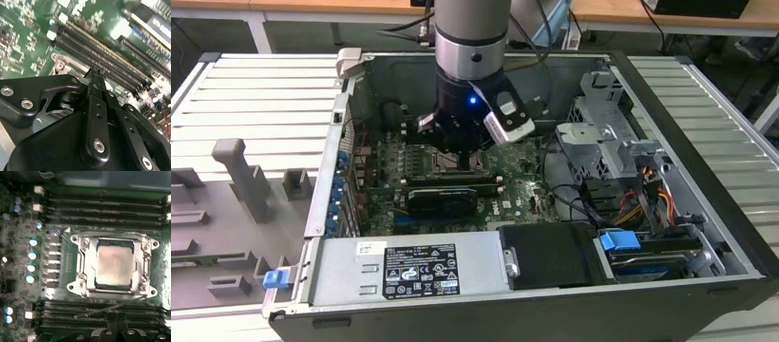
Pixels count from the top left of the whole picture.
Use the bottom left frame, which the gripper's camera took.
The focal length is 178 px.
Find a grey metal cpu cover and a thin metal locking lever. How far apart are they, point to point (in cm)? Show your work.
Grey metal cpu cover: at (84, 259), depth ≈ 20.1 cm
Thin metal locking lever: at (107, 309), depth ≈ 20.0 cm
Difference across the image ≈ 6.1 cm
Depth difference = 20.1 - 20.0 = 0.1 cm
Straight-line distance = √(difference across the image² + depth difference²) = √(6.1² + 0.1²) = 6.1 cm
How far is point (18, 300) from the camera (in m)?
0.200
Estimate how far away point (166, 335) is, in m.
0.107
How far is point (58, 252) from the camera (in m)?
0.203
